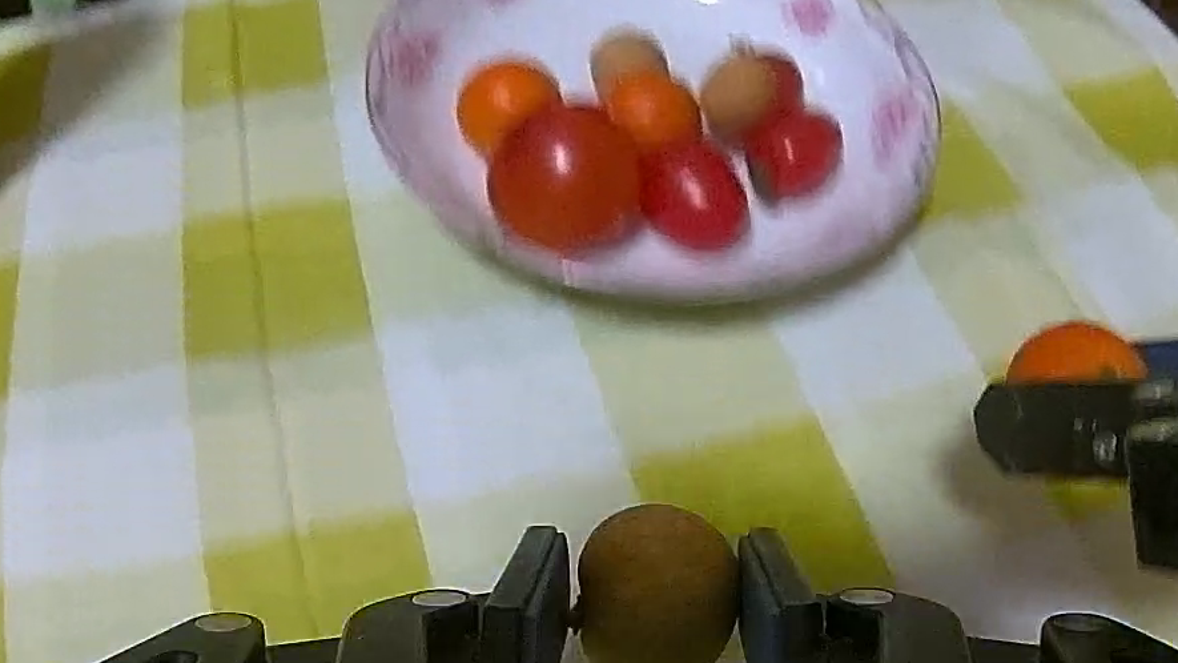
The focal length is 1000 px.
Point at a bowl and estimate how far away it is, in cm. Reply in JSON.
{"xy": [663, 119], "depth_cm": 28.7}
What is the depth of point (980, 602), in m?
0.237
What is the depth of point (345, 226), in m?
0.286
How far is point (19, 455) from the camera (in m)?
0.222
